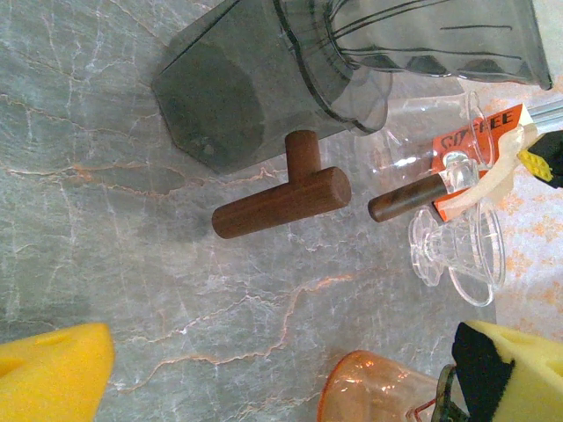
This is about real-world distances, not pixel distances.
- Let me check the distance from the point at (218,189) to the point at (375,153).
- 231 mm
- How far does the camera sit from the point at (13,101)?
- 148 mm
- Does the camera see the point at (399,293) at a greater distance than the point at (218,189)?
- yep
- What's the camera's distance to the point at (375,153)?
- 392 mm
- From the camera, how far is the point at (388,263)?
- 377 mm
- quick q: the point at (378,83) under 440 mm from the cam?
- yep
